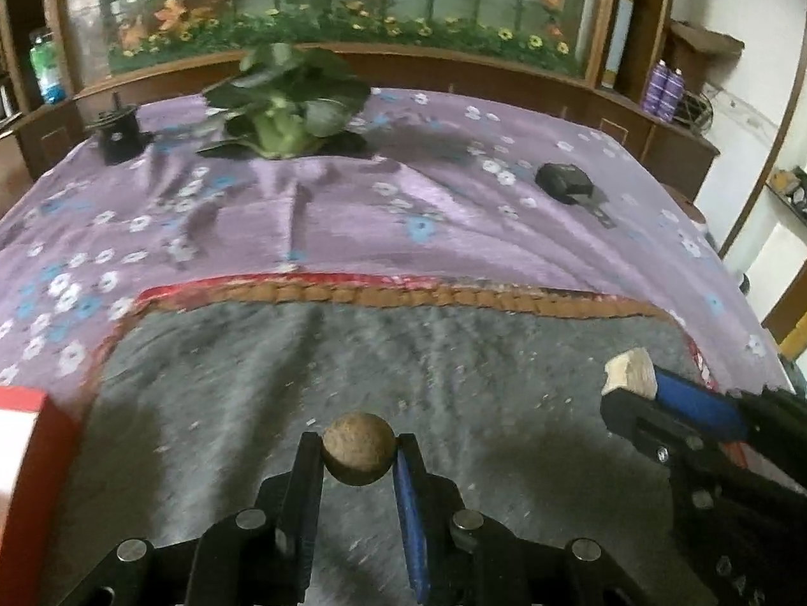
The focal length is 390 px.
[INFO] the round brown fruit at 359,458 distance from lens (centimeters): 10.5
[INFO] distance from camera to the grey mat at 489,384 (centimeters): 19.3
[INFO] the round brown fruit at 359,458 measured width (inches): 0.8
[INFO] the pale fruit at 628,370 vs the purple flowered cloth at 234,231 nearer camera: pale fruit
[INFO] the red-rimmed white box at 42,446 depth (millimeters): 137
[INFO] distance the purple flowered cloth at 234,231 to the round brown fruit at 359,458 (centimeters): 22.8
